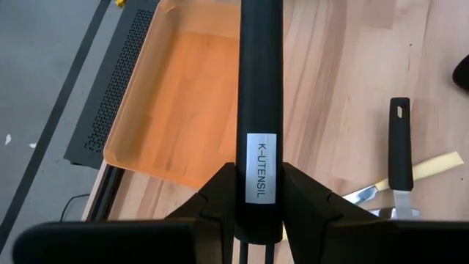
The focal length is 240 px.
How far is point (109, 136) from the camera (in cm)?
30.8
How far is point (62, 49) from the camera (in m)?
1.482
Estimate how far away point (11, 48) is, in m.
1.535
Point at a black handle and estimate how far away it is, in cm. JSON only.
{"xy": [399, 149], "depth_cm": 29.8}
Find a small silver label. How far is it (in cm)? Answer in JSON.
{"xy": [261, 173], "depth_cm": 9.4}
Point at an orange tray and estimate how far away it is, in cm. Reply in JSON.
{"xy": [171, 142], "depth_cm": 36.5}
